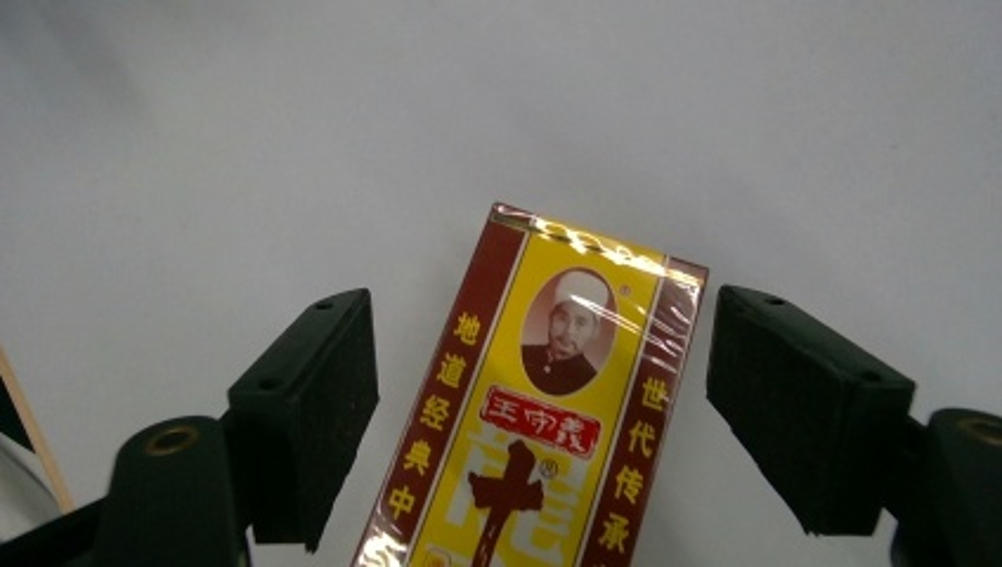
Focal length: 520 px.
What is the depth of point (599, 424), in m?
0.119
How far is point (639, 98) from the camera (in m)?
0.170
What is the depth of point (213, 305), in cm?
15.7
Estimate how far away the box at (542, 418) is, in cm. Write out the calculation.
Physical span ≈ 5.6 cm
Edge pixels: (425, 382), (657, 454)
Span in the image = √((657 - 425)² + (454 - 382)²) = 243 px
Distance from the camera = focal length × physical span / span in the image = 520 × 5.6 / 243 = 12.0 cm
